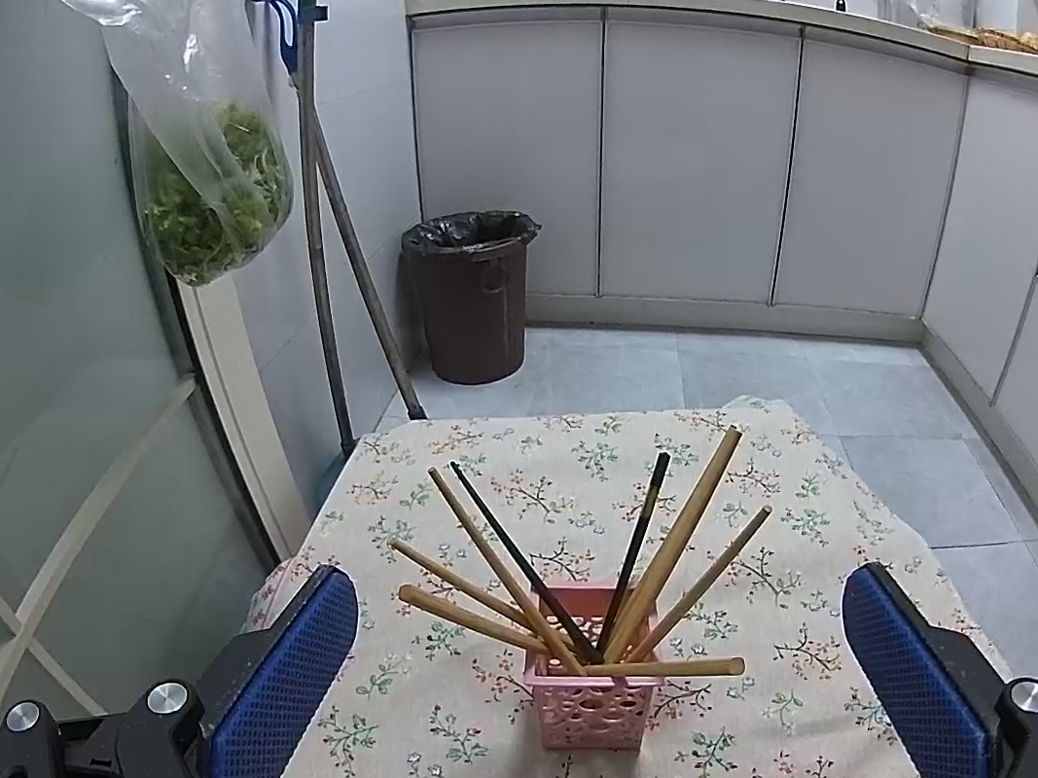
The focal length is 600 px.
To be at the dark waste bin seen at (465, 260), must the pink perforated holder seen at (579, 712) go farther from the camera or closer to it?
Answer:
Farther.
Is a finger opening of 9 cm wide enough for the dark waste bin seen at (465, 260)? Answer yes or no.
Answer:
No.
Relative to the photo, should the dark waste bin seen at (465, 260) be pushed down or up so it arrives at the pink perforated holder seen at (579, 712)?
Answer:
Down.
